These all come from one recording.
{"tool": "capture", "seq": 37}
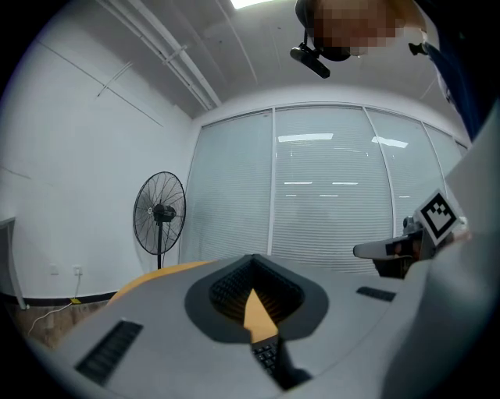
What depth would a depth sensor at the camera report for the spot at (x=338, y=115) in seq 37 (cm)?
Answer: 91.7 centimetres.
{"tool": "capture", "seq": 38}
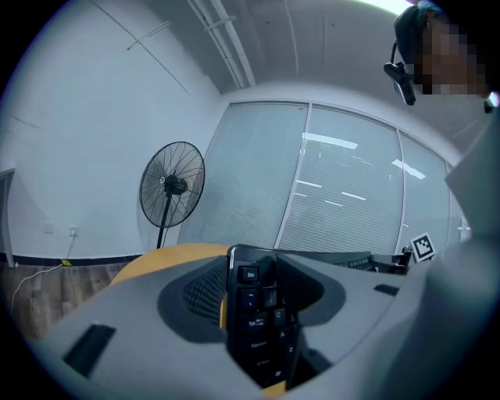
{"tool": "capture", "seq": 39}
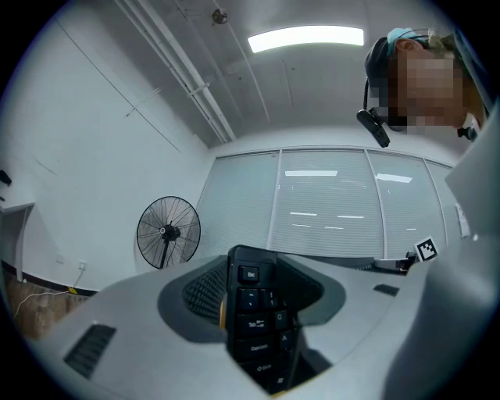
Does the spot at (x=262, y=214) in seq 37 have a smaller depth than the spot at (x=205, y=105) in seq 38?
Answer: Yes.
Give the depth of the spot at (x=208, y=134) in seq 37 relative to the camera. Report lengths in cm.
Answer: 144.0 centimetres.
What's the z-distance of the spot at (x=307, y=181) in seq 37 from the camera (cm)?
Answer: 92.7 centimetres.
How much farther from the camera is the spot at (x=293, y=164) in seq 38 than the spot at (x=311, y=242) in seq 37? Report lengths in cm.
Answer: 16.8 centimetres.
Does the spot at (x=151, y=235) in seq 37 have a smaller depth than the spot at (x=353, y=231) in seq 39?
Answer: No.
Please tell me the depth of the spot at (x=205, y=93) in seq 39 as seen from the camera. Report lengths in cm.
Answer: 115.5 centimetres.
